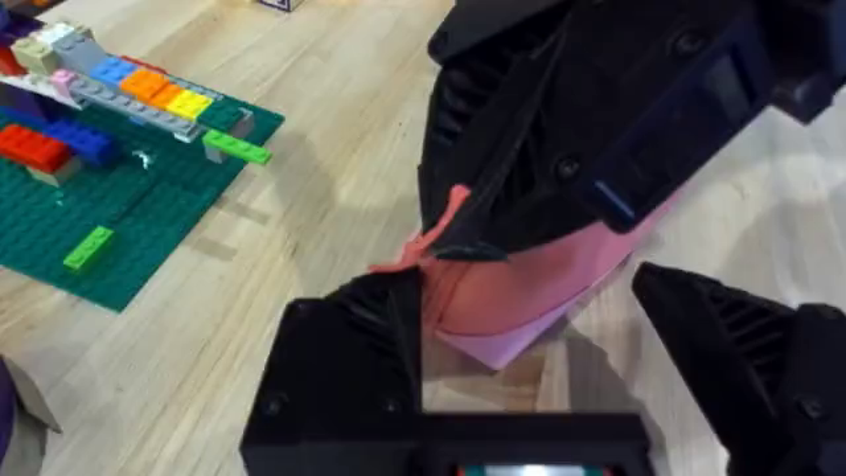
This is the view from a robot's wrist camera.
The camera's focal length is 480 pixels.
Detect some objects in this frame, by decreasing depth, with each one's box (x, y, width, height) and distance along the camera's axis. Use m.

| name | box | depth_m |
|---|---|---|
| green lego baseplate | [0, 97, 284, 214] | 0.271 |
| blue lego brick | [41, 120, 78, 47] | 0.255 |
| red lego brick | [0, 124, 71, 49] | 0.248 |
| gray lego brick | [229, 108, 26, 31] | 0.245 |
| orange lego brick | [149, 83, 33, 27] | 0.238 |
| yellow lego brick | [167, 90, 46, 30] | 0.235 |
| lime green lego brick | [197, 100, 46, 32] | 0.235 |
| gray lego brick | [204, 144, 22, 20] | 0.235 |
| orange lego brick | [119, 69, 50, 35] | 0.235 |
| blue lego brick | [89, 57, 48, 33] | 0.235 |
| gray lego brick | [53, 32, 54, 42] | 0.232 |
| lime green lego brick | [63, 226, 51, 46] | 0.231 |
| gray lego brick | [69, 77, 131, 61] | 0.231 |
| lime green lego brick | [202, 130, 70, 35] | 0.228 |
| yellow lego brick | [11, 37, 48, 38] | 0.224 |

